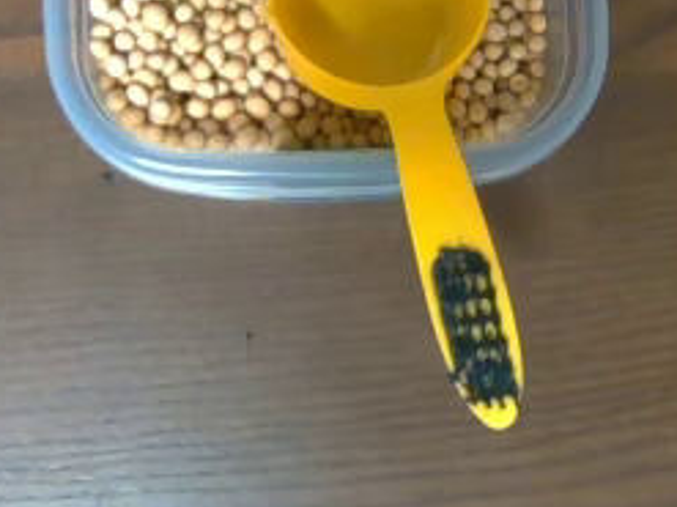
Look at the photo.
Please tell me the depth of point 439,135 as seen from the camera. Point 439,135 has a depth from the camera of 24.2 centimeters.
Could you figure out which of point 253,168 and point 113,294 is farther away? Checking point 253,168 against point 113,294, the farther from the camera turns out to be point 113,294.
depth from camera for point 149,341 The depth of point 149,341 is 31.4 centimeters.
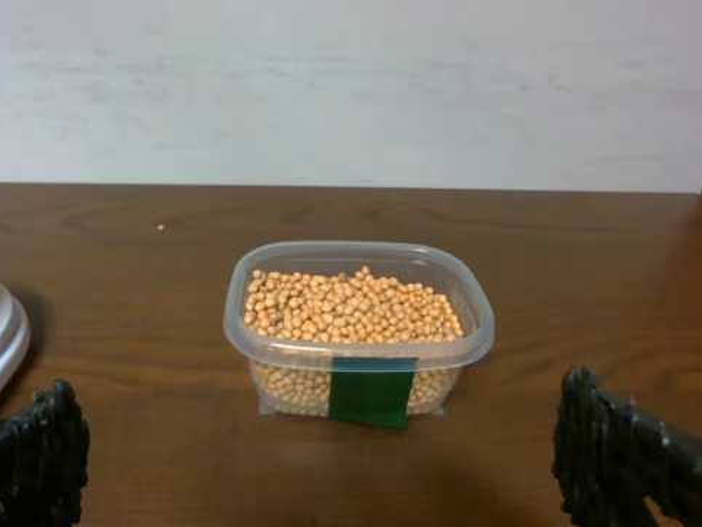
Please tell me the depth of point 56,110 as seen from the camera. Point 56,110 has a depth from the camera of 53.0 centimeters.
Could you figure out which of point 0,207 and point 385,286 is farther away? Checking point 0,207 against point 385,286, the farther from the camera turns out to be point 0,207.
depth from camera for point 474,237 The depth of point 474,237 is 52.2 centimeters.
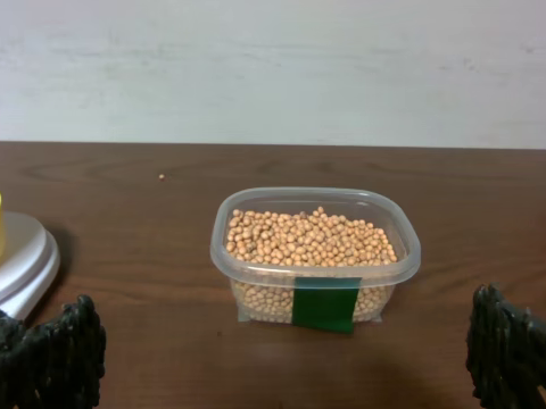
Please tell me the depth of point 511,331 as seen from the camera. Point 511,331 has a depth from the camera of 7.5 centimeters.
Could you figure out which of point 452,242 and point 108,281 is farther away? Checking point 452,242 against point 108,281, the farther from the camera turns out to be point 452,242.
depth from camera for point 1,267 The depth of point 1,267 is 29.3 centimeters.
